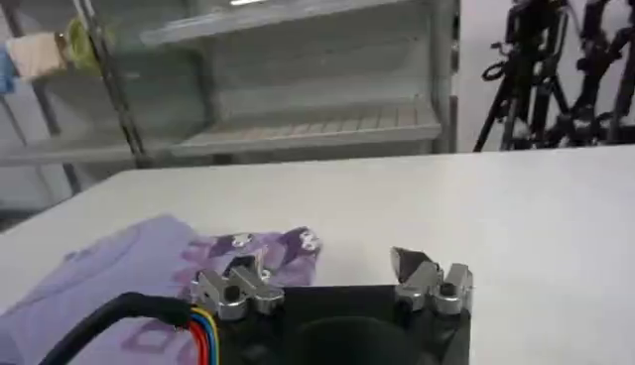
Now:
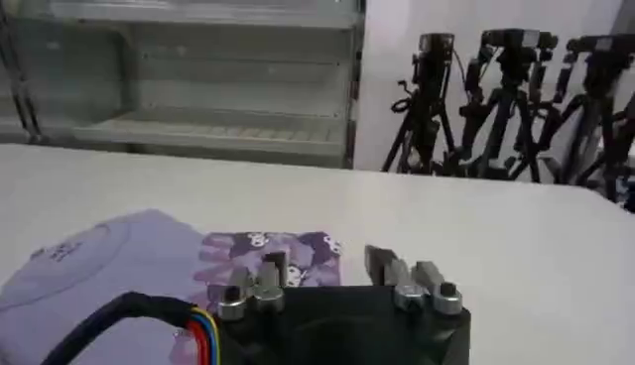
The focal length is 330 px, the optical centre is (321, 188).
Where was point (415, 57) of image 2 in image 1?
[511, 11]
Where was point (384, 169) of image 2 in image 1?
[477, 148]
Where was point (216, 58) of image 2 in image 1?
[287, 56]
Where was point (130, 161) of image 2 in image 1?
[237, 172]
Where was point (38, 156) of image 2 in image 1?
[154, 178]
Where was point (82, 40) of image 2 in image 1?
[167, 63]
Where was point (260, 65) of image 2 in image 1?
[332, 56]
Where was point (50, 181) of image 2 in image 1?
[173, 201]
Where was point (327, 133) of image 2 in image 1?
[415, 116]
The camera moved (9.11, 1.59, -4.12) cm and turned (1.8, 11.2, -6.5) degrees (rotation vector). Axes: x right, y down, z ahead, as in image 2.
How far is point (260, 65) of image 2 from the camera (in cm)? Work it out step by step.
Same point in image 1: (332, 56)
Lens distortion: small
With the camera's turn undone = (332, 56) rotated by (-1.8, -11.2, 6.5) degrees = (282, 65)
Parallax in x = 282 - 260 = 22 px
Pixels from centre = 282 - 321 = -39 px
Depth = (focal length · move right - pixels from centre · move ahead) / parallax = (330 · 9.11 - (-39) · (-4.12)) / 22 = (3006.3 - 160.68) / 22 = 2845.62 / 22 = 129.3 cm
